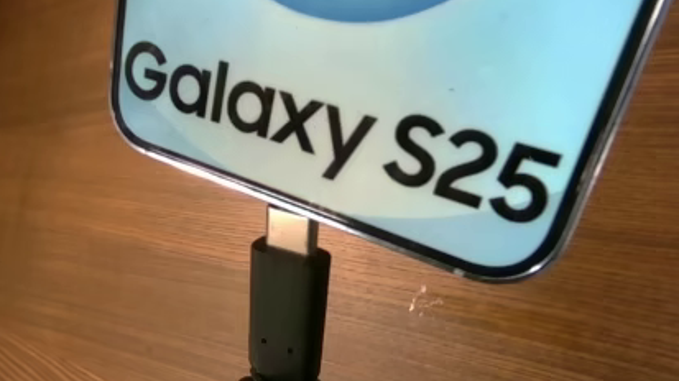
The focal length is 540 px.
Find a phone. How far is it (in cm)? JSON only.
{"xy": [377, 61], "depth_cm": 6.5}
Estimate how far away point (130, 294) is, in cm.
46.7
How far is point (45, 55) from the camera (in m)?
0.64
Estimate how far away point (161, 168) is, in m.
0.48
